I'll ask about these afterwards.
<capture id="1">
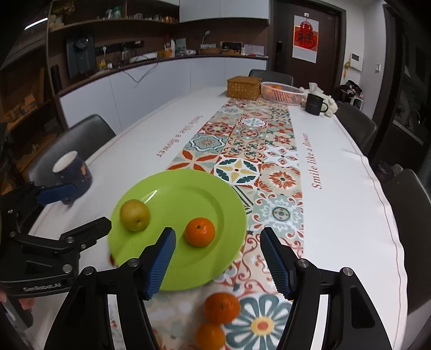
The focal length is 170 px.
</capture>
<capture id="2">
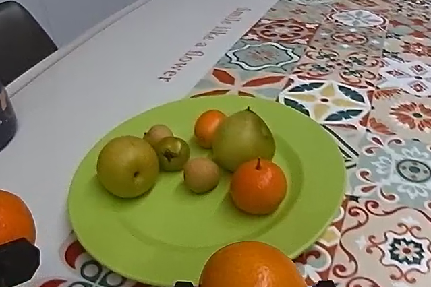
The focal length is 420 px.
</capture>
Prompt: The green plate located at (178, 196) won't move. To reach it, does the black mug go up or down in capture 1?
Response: down

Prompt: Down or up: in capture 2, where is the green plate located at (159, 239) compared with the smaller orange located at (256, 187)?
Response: down

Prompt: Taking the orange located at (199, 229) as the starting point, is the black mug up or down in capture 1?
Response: up

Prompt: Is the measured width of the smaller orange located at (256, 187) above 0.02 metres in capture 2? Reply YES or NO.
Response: YES

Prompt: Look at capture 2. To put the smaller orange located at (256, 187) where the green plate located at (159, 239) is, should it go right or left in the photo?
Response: left

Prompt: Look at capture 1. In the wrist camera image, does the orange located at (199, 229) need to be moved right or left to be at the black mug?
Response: right

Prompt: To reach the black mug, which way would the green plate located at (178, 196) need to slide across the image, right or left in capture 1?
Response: right

